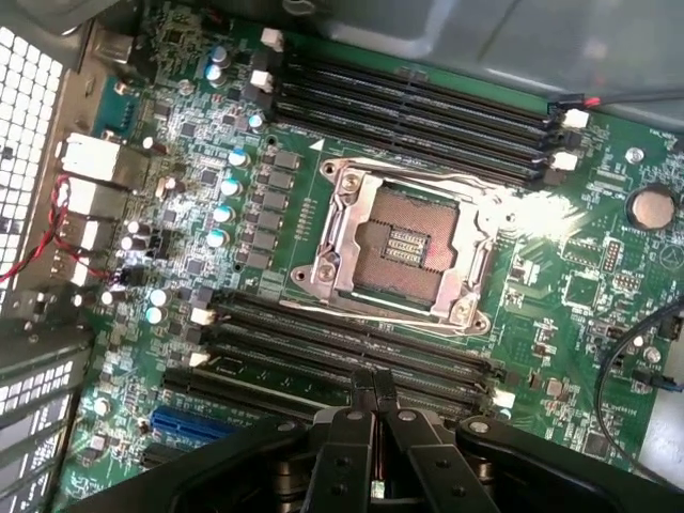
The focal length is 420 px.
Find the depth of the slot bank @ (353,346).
About 20.9 centimeters
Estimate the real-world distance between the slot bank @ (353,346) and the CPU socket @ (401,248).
About 5.4 centimeters
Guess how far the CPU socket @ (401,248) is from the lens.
About 21.0 centimeters
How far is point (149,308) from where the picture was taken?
About 20.7 centimeters
